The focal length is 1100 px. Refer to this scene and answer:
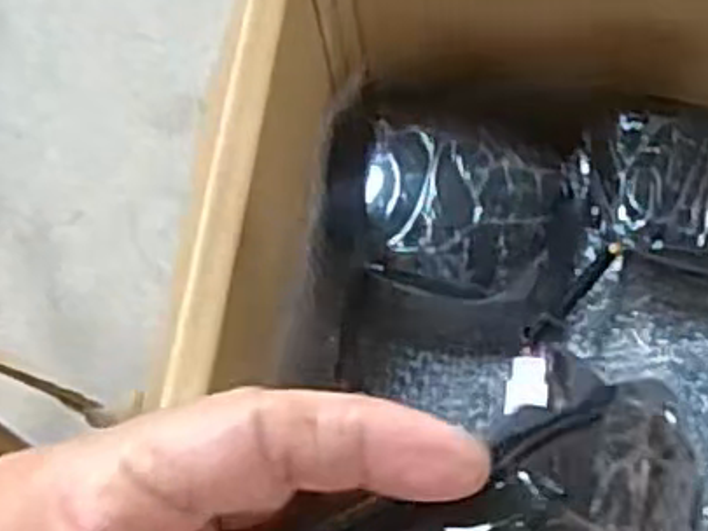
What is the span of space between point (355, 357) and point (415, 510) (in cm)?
34.7

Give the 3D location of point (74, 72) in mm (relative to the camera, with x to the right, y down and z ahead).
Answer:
(-245, -170, 1004)

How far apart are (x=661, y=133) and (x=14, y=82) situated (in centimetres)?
63.0

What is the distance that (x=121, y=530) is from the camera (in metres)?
0.200

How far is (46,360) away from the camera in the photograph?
939 mm

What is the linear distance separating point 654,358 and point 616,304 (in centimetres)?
3.8

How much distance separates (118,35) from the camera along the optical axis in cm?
101.5

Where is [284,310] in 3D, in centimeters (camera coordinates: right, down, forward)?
(-3.3, 2.1, 52.9)

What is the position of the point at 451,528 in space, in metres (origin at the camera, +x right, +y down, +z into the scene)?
(0.020, 0.054, 0.223)

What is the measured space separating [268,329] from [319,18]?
161 mm

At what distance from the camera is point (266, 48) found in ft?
1.589

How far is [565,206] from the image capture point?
0.587 meters

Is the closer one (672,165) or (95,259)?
(672,165)

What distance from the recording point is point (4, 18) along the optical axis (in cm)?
102.0

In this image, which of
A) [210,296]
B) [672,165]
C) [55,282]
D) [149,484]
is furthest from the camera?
[55,282]

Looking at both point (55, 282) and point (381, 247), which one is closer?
point (381, 247)

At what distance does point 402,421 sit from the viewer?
0.209m

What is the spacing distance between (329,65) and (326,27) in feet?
0.096

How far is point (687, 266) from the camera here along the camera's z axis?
548 mm

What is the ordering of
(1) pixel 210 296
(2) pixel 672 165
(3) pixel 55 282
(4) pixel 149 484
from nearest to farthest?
(4) pixel 149 484 < (1) pixel 210 296 < (2) pixel 672 165 < (3) pixel 55 282

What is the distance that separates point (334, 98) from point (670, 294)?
0.694 ft

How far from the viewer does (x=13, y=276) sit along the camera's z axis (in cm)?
92.8

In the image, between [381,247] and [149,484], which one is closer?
[149,484]
